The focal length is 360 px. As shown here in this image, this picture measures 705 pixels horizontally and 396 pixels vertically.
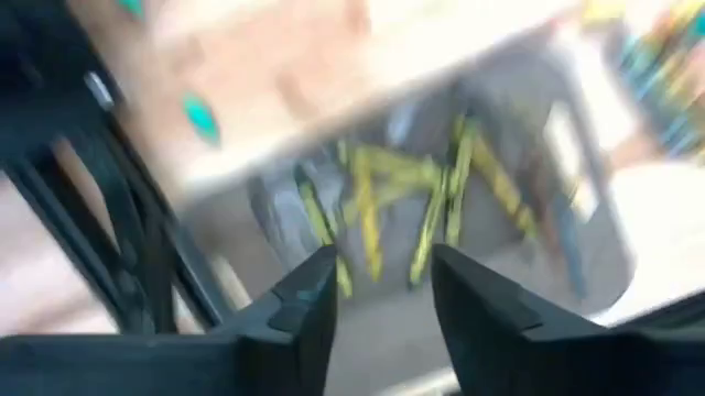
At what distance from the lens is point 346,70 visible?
230mm

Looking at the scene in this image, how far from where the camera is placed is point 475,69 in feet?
0.74

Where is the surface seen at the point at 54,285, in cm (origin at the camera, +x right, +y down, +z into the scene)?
(-23.2, 6.5, 27.3)

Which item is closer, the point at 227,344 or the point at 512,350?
the point at 227,344

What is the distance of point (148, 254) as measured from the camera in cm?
24.9

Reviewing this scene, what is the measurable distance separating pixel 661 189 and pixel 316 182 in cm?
23.6

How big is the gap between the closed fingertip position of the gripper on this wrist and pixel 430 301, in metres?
0.17

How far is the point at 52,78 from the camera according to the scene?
21.2 cm

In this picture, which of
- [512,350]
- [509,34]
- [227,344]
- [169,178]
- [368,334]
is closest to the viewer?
[227,344]

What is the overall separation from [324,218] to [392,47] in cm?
12.2

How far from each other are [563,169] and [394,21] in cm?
14.9

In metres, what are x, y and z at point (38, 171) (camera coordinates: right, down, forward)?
(-0.213, -0.020, 0.238)

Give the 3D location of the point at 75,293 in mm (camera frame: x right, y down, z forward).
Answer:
(-216, 71, 273)

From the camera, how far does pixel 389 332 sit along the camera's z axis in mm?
276

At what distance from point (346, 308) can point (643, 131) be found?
0.24 m

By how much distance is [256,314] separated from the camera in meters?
0.07

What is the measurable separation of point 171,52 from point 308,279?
8.63 inches

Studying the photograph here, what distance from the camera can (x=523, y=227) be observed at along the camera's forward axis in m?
0.25

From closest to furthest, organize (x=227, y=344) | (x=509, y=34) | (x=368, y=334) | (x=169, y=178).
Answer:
(x=227, y=344), (x=509, y=34), (x=169, y=178), (x=368, y=334)

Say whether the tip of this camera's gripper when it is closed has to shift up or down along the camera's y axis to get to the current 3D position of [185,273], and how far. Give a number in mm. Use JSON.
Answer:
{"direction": "down", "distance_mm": 34}

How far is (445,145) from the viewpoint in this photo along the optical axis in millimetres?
238

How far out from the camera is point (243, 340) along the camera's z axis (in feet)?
0.13

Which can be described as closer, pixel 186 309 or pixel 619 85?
pixel 619 85

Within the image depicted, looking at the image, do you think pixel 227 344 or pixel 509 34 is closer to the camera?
pixel 227 344

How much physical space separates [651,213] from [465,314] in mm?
245

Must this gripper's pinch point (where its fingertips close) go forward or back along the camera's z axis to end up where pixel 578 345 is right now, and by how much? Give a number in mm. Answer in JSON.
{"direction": "back", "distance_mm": 63}

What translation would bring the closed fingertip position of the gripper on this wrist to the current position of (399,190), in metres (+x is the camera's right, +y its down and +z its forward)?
(0.020, -0.026, 0.135)
